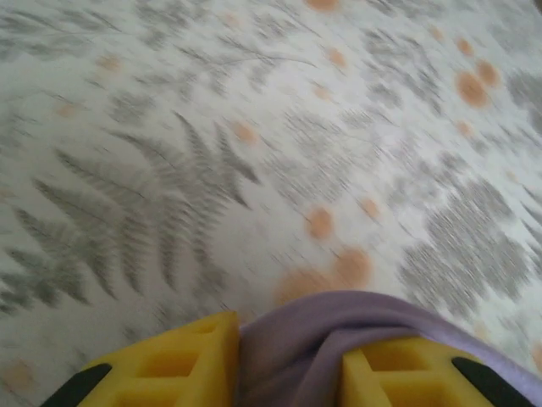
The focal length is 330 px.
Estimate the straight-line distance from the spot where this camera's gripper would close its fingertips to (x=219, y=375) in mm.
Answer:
28

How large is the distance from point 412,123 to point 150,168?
22.2 centimetres

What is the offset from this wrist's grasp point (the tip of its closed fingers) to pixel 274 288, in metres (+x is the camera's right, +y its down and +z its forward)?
(-0.001, 0.018, 0.112)

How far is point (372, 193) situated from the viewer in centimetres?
25.2

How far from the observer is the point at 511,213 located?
0.986 ft

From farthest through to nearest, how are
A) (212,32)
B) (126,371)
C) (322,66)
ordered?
(322,66)
(212,32)
(126,371)

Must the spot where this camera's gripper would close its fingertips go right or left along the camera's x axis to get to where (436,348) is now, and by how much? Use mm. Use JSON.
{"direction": "right", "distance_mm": 32}

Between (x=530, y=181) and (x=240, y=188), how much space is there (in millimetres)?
296

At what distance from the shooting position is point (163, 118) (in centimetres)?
21.1

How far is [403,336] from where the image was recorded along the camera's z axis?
7.3cm

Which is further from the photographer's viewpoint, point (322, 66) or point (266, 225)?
point (322, 66)

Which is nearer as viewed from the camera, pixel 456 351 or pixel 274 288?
pixel 456 351

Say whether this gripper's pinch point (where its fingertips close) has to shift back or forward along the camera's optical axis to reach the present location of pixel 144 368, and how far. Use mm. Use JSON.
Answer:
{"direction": "back", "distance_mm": 27}

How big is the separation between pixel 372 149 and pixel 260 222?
0.115m

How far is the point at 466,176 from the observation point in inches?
11.55

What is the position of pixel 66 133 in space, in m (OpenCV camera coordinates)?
(-0.120, -0.041, 0.188)

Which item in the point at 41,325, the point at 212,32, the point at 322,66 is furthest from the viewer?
the point at 322,66

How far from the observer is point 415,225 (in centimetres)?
25.8

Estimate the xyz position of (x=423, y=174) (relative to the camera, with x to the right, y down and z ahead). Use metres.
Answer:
(0.125, -0.025, 0.276)

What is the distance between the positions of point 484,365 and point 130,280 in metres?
0.167

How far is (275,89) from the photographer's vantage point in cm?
24.8

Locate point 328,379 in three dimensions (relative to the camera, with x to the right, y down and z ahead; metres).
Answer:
(0.012, 0.040, 0.075)

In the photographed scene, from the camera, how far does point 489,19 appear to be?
38.0 centimetres

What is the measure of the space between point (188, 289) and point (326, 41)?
22.8cm

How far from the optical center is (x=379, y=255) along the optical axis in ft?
0.783

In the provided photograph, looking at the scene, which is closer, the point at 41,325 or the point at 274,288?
the point at 41,325

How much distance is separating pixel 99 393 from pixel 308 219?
181mm
